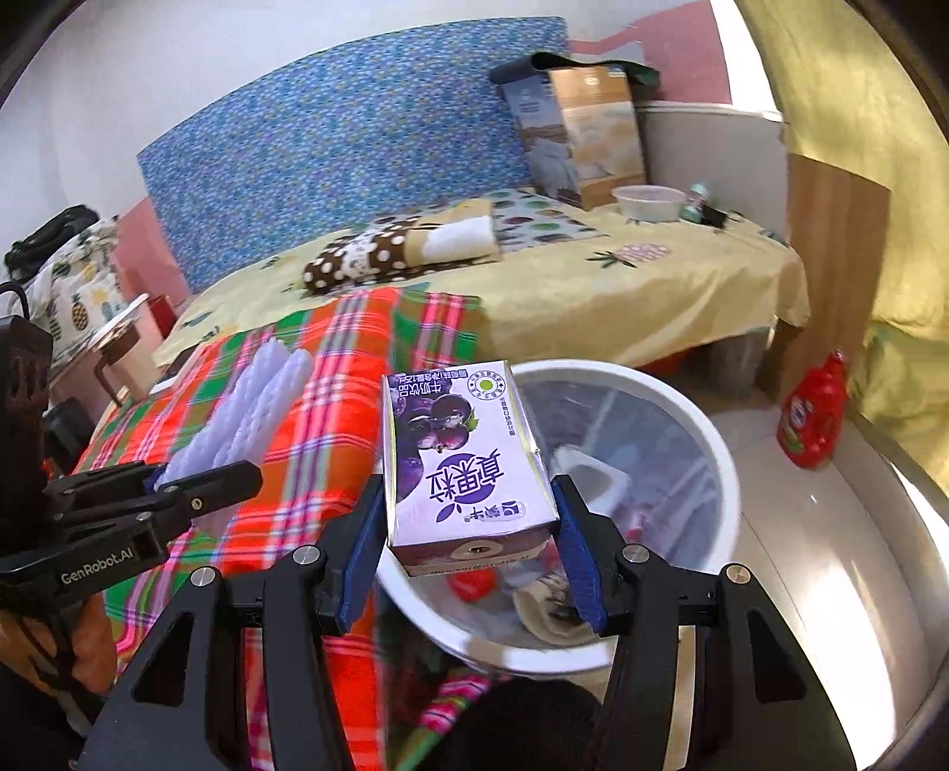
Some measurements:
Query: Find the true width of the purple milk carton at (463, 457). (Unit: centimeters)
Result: It measures about 4.9 cm.
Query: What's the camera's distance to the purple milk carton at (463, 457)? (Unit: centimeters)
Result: 11.5 cm, roughly.
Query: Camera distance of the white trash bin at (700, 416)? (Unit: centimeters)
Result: Around 22.2 cm.
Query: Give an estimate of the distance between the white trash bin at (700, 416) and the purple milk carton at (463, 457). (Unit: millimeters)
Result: Around 200 mm.
